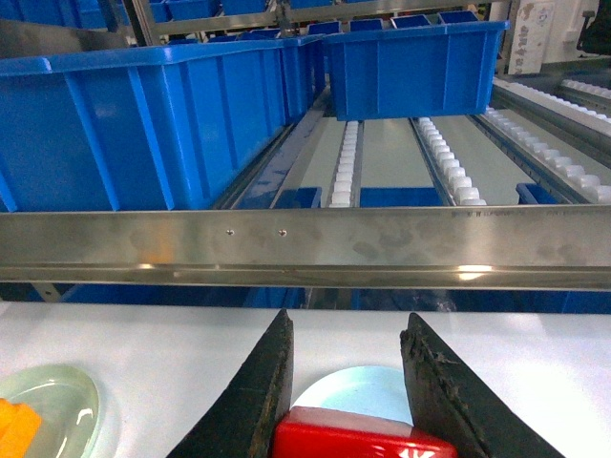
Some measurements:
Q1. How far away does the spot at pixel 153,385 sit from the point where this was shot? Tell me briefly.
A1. About 0.435 m from the camera.

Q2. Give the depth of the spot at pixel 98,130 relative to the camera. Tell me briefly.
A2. The depth is 0.366 m.

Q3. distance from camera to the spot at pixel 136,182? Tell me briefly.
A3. The camera is 0.391 m from the spot at pixel 136,182.

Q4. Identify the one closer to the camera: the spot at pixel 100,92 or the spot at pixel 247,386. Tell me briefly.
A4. The spot at pixel 247,386, I think.

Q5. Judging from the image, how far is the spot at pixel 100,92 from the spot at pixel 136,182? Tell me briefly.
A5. Just about 0.091 m.

